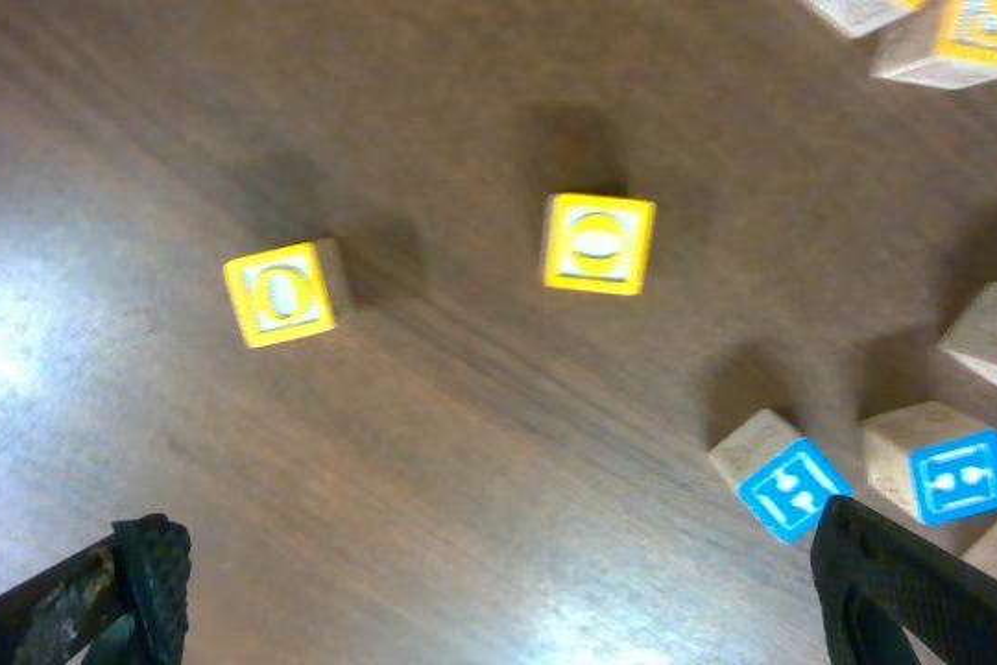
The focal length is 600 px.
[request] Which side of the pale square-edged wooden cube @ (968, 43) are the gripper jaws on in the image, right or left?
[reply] left
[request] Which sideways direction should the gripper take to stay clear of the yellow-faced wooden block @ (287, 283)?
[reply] right
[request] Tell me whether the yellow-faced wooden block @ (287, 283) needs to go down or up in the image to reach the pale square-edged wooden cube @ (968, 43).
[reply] up
